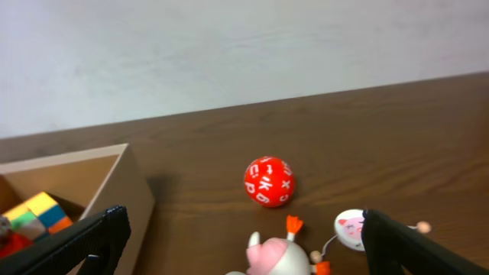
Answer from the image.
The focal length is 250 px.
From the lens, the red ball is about 0.285 m away.
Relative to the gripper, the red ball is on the right.
